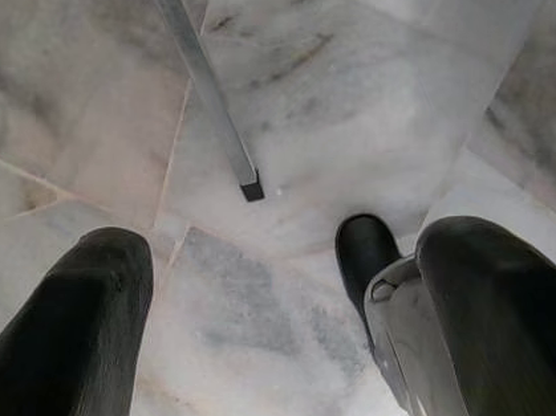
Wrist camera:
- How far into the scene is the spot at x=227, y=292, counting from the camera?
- That's 644 millimeters.
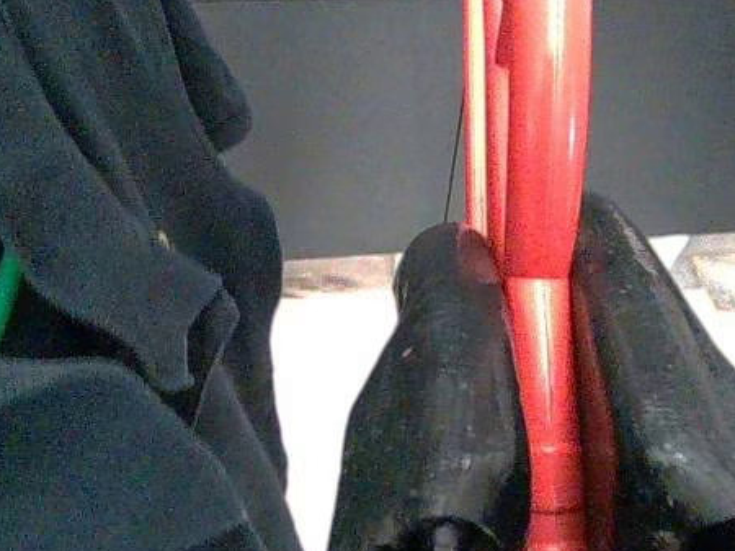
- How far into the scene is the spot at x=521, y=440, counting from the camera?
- That's 60 millimeters.
